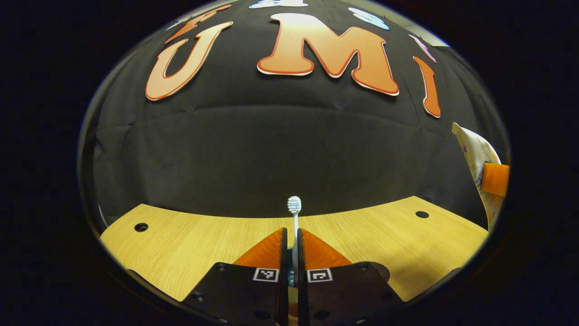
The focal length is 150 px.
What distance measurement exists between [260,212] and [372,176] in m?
0.340

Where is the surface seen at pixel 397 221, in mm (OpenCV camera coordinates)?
(322, 183, 313)

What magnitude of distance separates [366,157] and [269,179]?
26.0 cm

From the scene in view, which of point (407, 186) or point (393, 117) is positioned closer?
point (393, 117)

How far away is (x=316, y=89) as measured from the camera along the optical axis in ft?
0.908

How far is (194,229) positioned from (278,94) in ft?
1.430

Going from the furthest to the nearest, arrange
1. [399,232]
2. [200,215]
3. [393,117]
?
[200,215] > [393,117] > [399,232]

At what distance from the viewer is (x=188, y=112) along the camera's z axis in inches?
10.42

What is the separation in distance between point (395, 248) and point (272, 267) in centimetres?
31.9

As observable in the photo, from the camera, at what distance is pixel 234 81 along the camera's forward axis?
0.254 metres

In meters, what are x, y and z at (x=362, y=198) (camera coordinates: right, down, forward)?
(0.221, 0.108, 0.394)

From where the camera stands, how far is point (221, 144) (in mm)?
302

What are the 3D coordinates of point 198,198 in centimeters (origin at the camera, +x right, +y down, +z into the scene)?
(-26.1, 10.2, 34.7)

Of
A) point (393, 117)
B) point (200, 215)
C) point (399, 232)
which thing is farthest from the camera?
point (200, 215)

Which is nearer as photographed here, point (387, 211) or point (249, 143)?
point (249, 143)

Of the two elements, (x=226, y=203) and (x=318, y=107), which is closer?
(x=318, y=107)

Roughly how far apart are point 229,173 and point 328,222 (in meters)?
0.296

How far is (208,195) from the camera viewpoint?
1.132 feet

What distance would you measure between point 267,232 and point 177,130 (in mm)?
374

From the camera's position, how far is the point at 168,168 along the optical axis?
12.06 inches

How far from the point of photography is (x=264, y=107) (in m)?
0.283

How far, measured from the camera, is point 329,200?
1.250ft

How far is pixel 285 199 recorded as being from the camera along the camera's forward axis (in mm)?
368
